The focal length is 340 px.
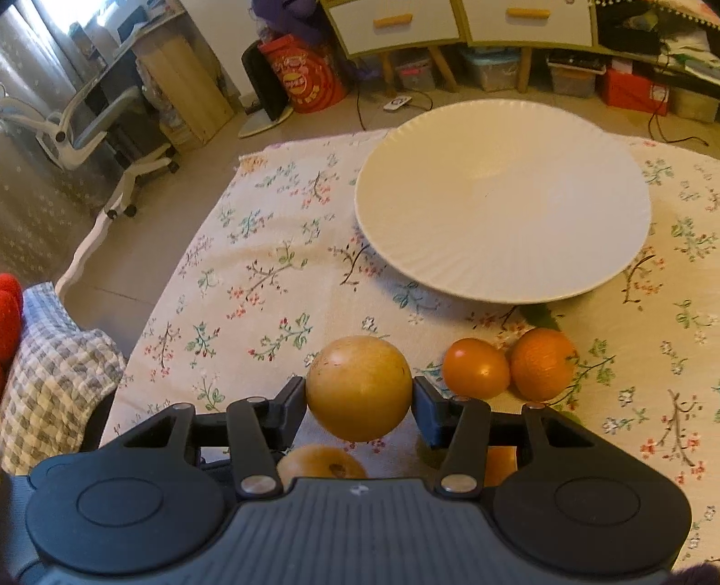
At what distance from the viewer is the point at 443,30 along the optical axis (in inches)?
28.92

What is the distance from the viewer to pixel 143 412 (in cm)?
24.6

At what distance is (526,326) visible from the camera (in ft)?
0.610

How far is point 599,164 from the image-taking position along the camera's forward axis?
0.192 m

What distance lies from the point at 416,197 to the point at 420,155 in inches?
1.76

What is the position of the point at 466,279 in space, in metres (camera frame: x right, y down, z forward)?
(0.057, -0.008, 0.177)

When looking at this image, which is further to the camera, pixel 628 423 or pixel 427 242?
pixel 427 242

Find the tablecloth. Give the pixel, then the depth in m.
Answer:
(270,279), 0.274 m

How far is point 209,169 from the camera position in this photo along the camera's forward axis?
1274mm

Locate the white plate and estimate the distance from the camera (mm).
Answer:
(503, 197), 236 mm

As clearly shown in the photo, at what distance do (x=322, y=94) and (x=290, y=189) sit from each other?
3.330 feet

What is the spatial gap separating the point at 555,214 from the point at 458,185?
0.080 metres

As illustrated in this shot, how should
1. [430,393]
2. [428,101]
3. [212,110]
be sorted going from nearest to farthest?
1. [430,393]
2. [428,101]
3. [212,110]

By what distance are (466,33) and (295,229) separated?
2.899 ft

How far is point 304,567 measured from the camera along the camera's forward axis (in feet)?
0.117

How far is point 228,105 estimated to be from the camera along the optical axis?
1531 mm

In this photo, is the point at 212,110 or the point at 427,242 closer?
the point at 427,242

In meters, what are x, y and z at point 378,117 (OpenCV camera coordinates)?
(0.059, -0.556, 0.979)

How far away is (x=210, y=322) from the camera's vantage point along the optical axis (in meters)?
0.273
